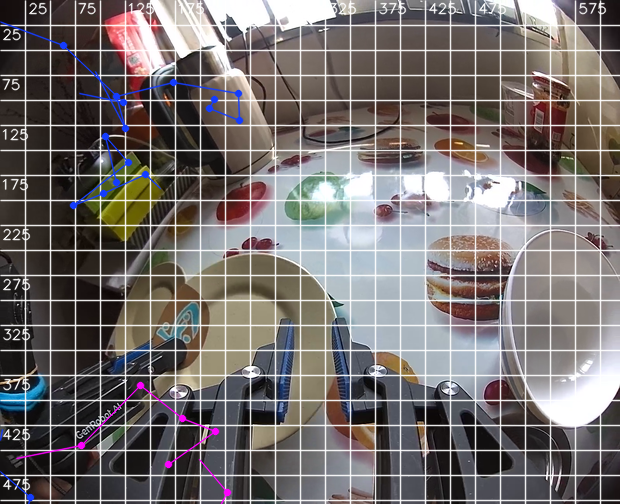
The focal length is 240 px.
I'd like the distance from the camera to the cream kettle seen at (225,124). 30.4 centimeters.
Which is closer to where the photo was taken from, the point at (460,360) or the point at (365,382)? The point at (365,382).
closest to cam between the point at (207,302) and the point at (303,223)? The point at (207,302).
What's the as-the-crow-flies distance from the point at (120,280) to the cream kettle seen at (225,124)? 33.7 centimeters.
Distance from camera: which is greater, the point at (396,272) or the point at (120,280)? The point at (120,280).
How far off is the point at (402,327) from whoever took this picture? 16.3 centimeters.
